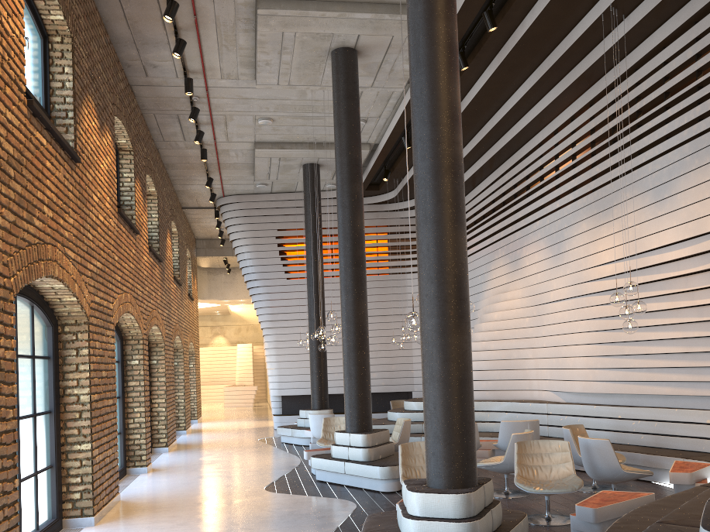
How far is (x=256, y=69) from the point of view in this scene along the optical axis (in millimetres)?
10387

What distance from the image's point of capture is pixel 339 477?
29.6ft

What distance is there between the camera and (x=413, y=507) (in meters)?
4.66

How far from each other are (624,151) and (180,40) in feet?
19.5

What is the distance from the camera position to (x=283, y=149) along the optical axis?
14.1m

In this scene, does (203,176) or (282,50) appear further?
(203,176)

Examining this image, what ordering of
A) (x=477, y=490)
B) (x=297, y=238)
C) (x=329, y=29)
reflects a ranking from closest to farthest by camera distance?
(x=477, y=490)
(x=329, y=29)
(x=297, y=238)

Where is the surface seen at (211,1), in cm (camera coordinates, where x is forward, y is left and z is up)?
(880, 176, 321)

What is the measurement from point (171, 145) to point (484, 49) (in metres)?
6.84

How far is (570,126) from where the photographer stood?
35.1 ft

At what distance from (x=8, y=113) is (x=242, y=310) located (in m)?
33.3

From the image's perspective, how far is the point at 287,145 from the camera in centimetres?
1407

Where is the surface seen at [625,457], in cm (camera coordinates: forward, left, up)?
(814, -330, -233)

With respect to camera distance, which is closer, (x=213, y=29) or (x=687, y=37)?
(x=687, y=37)

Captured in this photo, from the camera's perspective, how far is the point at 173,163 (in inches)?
597

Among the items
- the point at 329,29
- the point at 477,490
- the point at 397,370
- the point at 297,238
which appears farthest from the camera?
the point at 297,238

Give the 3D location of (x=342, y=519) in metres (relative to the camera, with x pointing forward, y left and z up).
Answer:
(6.92, 0.13, -2.66)

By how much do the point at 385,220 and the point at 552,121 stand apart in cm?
723

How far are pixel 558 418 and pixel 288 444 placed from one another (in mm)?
6180

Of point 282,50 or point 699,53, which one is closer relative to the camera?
point 699,53

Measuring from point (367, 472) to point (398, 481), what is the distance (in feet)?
1.37

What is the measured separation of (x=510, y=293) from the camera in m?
12.6

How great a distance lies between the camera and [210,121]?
12783 mm
